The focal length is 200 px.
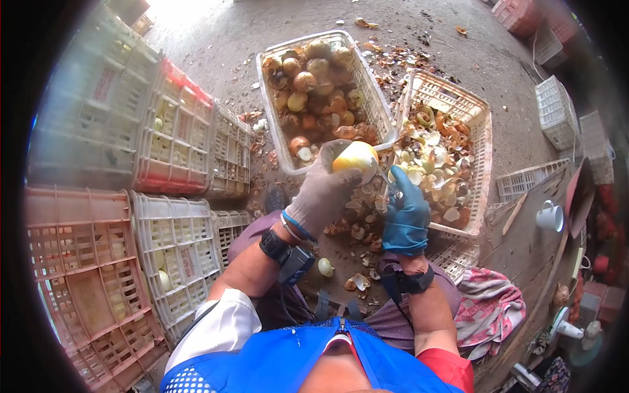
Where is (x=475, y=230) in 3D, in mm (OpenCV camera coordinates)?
(457, 88, 521)

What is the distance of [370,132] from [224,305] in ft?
2.107

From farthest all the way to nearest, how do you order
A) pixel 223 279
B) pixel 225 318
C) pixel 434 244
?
pixel 434 244
pixel 223 279
pixel 225 318

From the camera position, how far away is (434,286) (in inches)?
11.82

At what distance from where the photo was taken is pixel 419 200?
30.6 cm

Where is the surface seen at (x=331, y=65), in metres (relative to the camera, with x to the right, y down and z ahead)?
(-0.003, -0.480, 0.587)

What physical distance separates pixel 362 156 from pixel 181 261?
44.9 centimetres

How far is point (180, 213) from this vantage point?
0.387 metres

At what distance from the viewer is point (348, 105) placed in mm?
665

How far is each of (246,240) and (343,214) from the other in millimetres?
442

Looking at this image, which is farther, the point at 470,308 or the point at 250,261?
the point at 470,308

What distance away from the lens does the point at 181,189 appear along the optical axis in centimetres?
43.9

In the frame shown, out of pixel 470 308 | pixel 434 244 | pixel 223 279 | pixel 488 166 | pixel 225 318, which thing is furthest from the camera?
pixel 434 244

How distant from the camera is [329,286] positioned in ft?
2.624

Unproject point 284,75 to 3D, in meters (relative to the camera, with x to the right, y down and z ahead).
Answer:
(-0.163, -0.439, 0.581)

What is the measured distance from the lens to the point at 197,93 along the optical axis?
0.423 m

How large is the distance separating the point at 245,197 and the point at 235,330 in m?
0.657

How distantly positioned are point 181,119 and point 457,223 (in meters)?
0.919

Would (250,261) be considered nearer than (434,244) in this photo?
Yes

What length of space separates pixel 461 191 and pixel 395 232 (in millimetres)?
454

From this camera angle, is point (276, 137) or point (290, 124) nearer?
point (276, 137)

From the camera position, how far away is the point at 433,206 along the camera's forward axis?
2.000 feet

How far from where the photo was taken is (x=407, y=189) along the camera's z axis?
1.027ft
